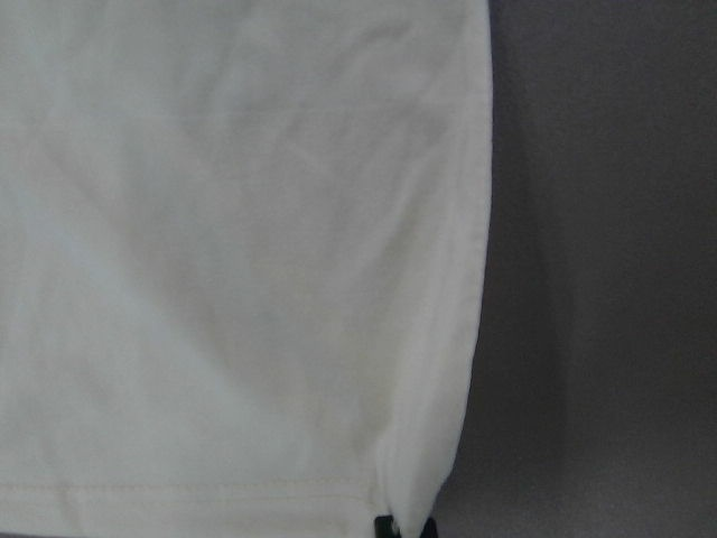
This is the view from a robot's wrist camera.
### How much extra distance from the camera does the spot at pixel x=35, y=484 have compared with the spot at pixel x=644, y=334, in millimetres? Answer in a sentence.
Behind the spot at pixel x=644, y=334, at a greater camera distance, sits the spot at pixel x=35, y=484, by 32 mm.

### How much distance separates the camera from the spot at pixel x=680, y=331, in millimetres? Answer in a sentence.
The distance between the lens and the spot at pixel x=680, y=331 is 152 mm.

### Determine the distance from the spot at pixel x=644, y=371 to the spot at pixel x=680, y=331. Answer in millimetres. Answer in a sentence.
The direct distance between the spot at pixel x=644, y=371 and the spot at pixel x=680, y=331 works out to 16 mm.

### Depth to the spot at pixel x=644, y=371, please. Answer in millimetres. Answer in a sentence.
From the lens, the spot at pixel x=644, y=371 is about 155 mm away.

